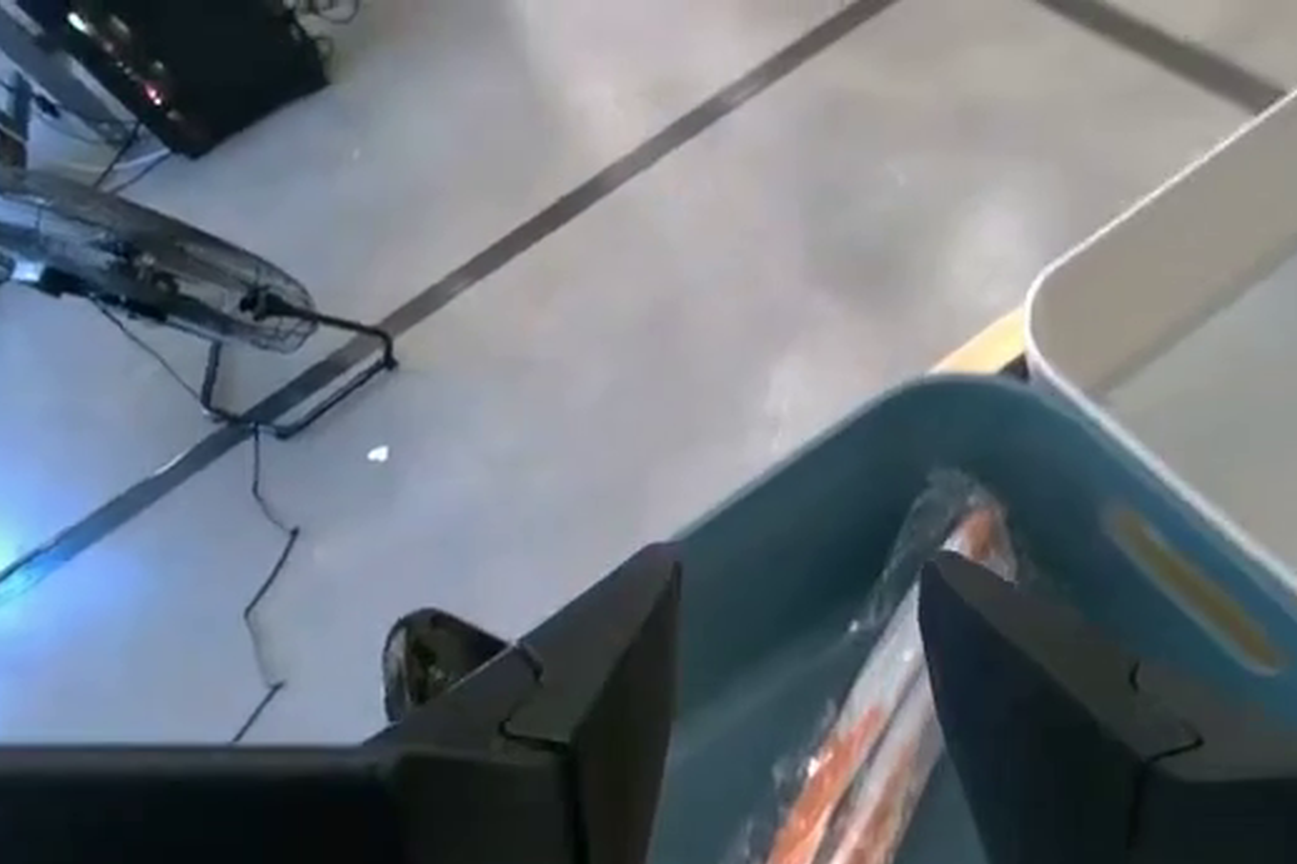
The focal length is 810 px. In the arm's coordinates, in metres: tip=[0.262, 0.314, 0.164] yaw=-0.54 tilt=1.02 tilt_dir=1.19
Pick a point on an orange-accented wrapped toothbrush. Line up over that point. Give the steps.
Orange-accented wrapped toothbrush: pixel (887, 677)
Spot straight below the gripper: (884, 811)
Error right in the image ≈ 0.004 m
Error up in the image ≈ 0.029 m
Image right, in the arm's axes = (cos(yaw), sin(yaw)) = (cos(-0.54), sin(-0.54)) = (0.858, -0.514)
Image up, in the arm's axes = (-sin(yaw), cos(yaw)) = (0.514, 0.858)
Move = error right · image right + error up · image up = 0.004 · (0.858, -0.514) + 0.029 · (0.514, 0.858) = (0.018, 0.023) m
Target = tip + move = (0.262, 0.314) + (0.018, 0.023) = (0.280, 0.337) m
Distance to move = √(0.018² + 0.023²) = 0.029 m
Lined up already (within 0.02 m)? 0.029 ≥ 0.02, so no
